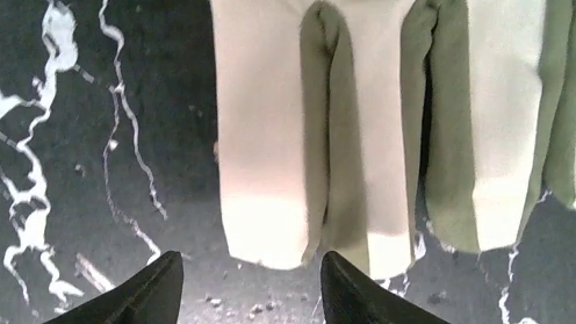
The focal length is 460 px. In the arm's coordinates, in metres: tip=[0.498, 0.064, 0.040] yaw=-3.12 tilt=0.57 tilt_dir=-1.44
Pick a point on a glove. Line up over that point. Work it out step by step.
Glove: pixel (350, 22)
Where the gripper would land: (255, 245)
Error right in the picture ≈ 0.029 m
Error up in the picture ≈ 0.073 m
Picture right, in the arm's axes = (cos(yaw), sin(yaw)) = (cos(-3.12), sin(-3.12)) = (-1.000, -0.022)
Picture up, in the arm's axes = (-sin(yaw), cos(yaw)) = (0.022, -1.000)
Move = error right × picture right + error up × picture up = 0.029 × (-1.000, -0.022) + 0.073 × (0.022, -1.000) = (-0.027, -0.074) m
New position = tip + move = (0.498, 0.064) + (-0.027, -0.074) = (0.471, -0.010) m
Length of the move = √((-0.027)² + (-0.074)²) = 0.079 m
Lined up to begin with (within 0.02 m)? 0.079 ≥ 0.02, so no
